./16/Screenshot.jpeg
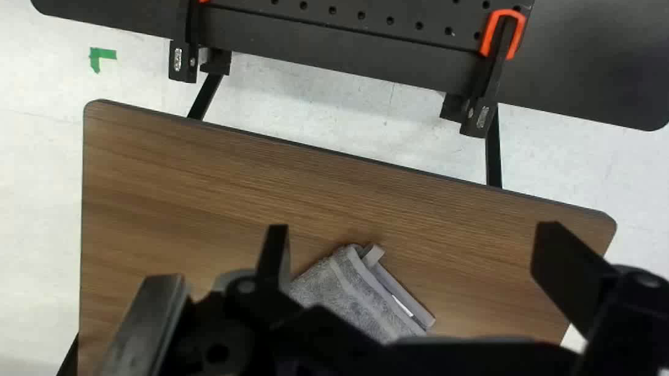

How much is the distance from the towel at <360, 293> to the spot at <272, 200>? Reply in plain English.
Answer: The towel at <360, 293> and the spot at <272, 200> sit about 6.2 inches from each other.
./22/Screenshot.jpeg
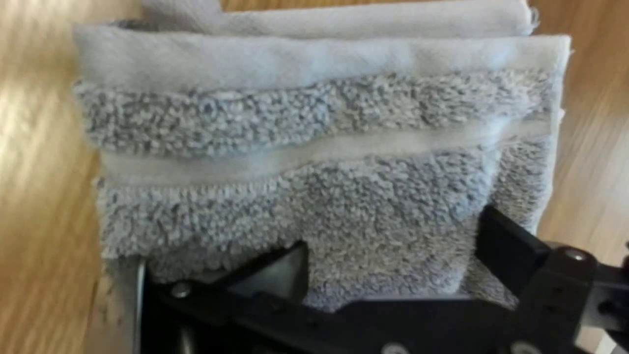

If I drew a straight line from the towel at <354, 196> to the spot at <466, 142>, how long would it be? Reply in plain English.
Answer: Between the towel at <354, 196> and the spot at <466, 142>, the distance is 1.8 inches.
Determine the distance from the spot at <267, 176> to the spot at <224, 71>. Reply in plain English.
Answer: The distance separating the spot at <267, 176> and the spot at <224, 71> is roughly 1.4 inches.
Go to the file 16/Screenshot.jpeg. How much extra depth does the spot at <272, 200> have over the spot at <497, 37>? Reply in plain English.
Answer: Seen from the camera, the spot at <272, 200> lies further off than the spot at <497, 37> by about 3.6 inches.
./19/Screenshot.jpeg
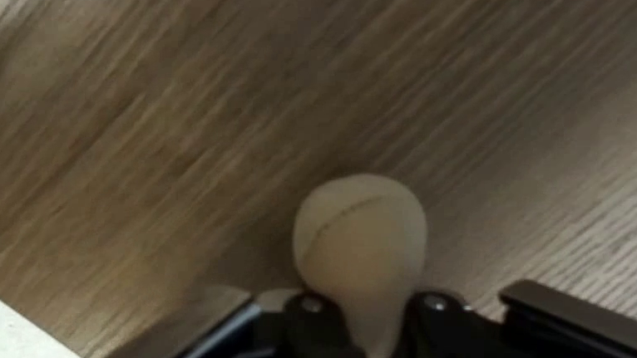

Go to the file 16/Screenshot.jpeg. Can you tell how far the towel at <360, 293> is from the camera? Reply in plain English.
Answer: Seen from the camera, the towel at <360, 293> lies at a depth of 21.9 inches.
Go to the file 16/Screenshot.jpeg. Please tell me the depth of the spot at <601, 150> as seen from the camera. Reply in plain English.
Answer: The z-distance from the camera to the spot at <601, 150> is 47.0 inches.
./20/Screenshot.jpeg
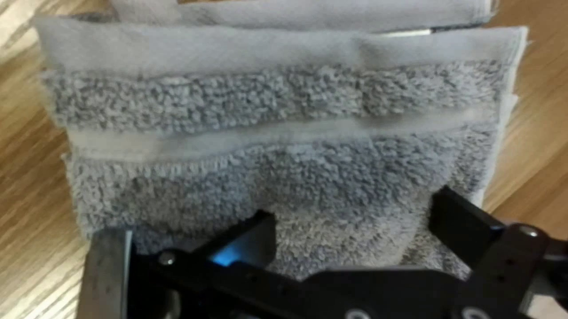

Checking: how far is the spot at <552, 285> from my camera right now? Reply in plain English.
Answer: The distance between the camera and the spot at <552, 285> comes out to 4.1 inches.
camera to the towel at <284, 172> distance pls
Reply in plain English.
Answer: Relative to the camera, the towel at <284, 172> sits at a depth of 5.0 inches.
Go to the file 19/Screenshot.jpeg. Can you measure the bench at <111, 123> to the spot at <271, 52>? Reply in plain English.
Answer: The straight-line distance between the bench at <111, 123> and the spot at <271, 52> is 1.8 inches.
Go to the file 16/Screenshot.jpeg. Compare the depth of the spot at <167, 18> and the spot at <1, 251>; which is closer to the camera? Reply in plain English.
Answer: The spot at <167, 18> and the spot at <1, 251> differ in depth, and the closer of them is the spot at <167, 18>.
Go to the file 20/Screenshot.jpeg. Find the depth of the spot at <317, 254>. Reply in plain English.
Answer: Judging by eye, the spot at <317, 254> is 5.6 inches from the camera.
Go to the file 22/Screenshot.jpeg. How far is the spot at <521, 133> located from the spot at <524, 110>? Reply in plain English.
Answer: The straight-line distance between the spot at <521, 133> and the spot at <524, 110> is 0.4 inches.
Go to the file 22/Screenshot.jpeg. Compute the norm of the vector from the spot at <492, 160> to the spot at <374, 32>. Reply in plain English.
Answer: In the real scene, the spot at <492, 160> and the spot at <374, 32> are separated by 2.5 inches, point to point.
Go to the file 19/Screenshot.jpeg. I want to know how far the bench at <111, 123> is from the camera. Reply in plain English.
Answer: The picture puts the bench at <111, 123> at a depth of 6.0 inches.
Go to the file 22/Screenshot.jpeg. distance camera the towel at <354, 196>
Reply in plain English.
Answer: The distance between the camera and the towel at <354, 196> comes out to 4.9 inches.
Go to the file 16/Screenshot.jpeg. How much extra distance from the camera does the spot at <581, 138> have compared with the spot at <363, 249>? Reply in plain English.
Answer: The depth of the spot at <581, 138> exceeds that of the spot at <363, 249> by 25.3 inches.
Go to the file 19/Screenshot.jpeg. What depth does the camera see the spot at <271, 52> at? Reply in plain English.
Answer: The z-distance from the camera to the spot at <271, 52> is 6.0 inches.
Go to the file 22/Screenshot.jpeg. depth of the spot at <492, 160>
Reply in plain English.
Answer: The z-distance from the camera to the spot at <492, 160> is 5.2 inches.
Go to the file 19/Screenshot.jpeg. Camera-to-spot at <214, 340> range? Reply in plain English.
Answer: Looking through the camera, the spot at <214, 340> is about 4.5 inches away.
